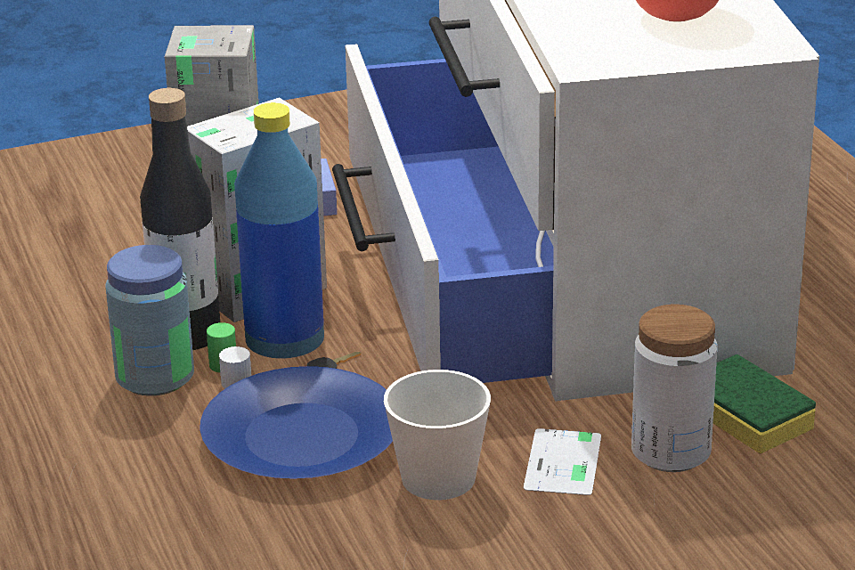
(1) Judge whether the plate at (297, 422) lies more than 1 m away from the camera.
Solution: yes
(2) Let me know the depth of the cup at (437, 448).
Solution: about 1.64 m
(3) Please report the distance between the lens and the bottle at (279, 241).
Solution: about 1.81 m
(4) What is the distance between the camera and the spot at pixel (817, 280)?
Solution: about 1.96 m
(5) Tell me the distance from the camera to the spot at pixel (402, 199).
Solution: about 1.82 m
